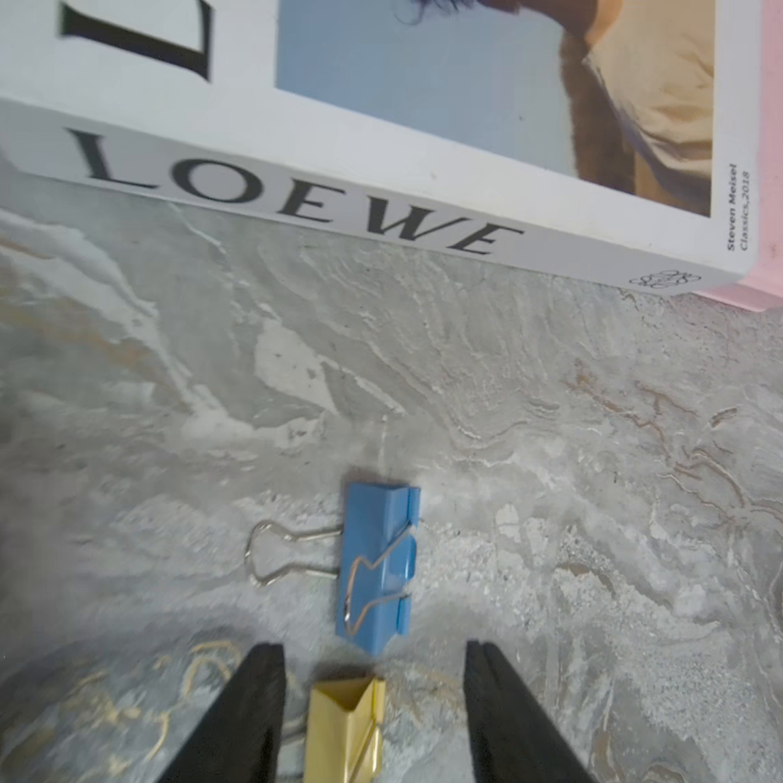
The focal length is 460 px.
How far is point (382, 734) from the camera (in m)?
0.170
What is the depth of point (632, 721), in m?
0.225
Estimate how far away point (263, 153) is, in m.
0.123
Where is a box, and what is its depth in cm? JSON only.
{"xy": [539, 135], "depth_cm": 15.8}
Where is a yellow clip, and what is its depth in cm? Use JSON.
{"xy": [348, 706], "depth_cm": 15.5}
